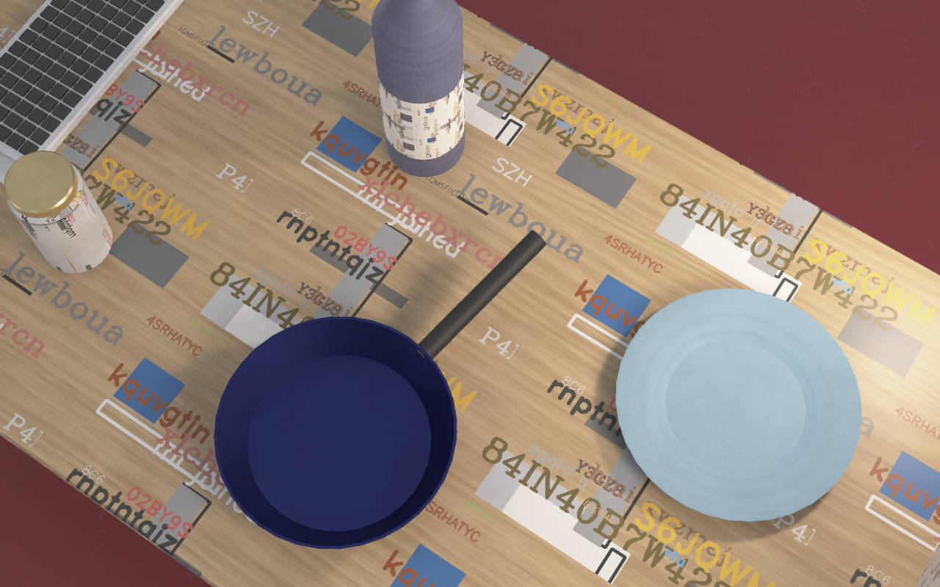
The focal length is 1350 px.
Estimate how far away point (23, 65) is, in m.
1.528
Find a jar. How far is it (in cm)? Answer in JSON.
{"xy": [58, 211], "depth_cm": 132.4}
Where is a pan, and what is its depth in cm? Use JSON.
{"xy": [346, 423], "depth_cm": 137.3}
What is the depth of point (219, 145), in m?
1.506
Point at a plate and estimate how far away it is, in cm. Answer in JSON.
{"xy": [739, 404], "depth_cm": 137.9}
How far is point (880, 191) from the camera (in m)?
2.250
